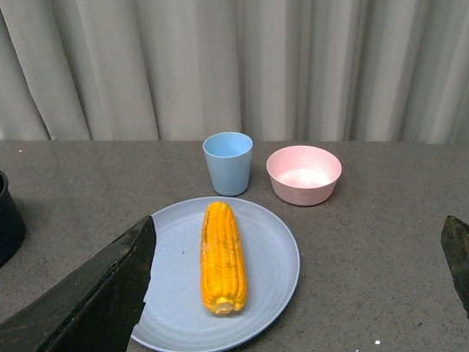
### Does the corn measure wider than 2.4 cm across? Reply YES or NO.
YES

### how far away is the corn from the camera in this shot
around 38.8 cm

